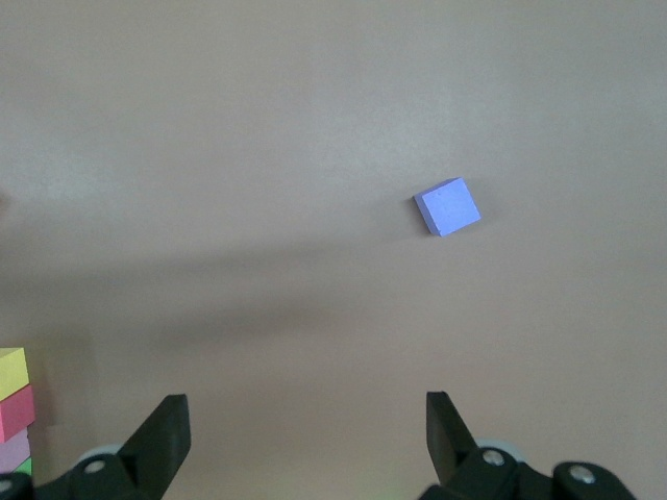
Which is closest to the camera between the pink block at (x=19, y=455) and the light blue cube at (x=448, y=207)? Answer in JSON.
Answer: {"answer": "light blue cube"}
